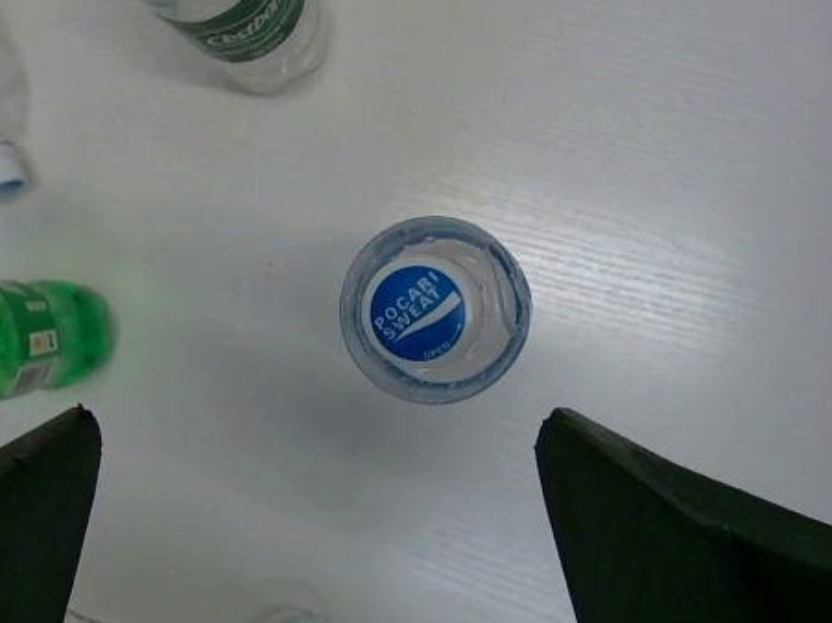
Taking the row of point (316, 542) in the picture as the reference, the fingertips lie above it.
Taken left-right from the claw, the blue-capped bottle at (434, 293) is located 3 cm to the right.
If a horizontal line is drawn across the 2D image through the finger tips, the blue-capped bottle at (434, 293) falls above it.
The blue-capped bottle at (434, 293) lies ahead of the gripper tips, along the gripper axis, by 4 cm.
